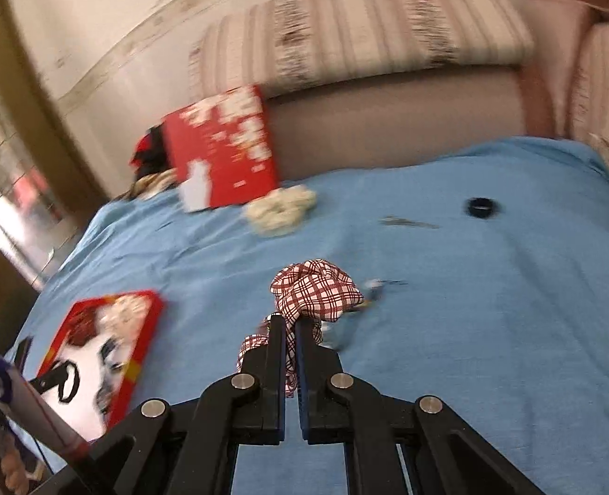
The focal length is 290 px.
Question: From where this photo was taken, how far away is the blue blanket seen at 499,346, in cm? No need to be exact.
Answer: ~22 cm.

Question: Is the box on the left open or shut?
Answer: Open

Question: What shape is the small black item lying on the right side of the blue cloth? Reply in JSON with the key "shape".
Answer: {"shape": "round"}

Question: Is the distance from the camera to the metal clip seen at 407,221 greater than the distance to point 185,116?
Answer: Nope.

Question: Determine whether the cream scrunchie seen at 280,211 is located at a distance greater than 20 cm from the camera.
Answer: Yep.

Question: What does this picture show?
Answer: A black gripper holds a red and white checked piece of fabric over a blue cloth, with a red-edged box, a red lid with white flowers and some small items around it.

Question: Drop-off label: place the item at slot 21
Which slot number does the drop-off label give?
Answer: The label gives slot 21.

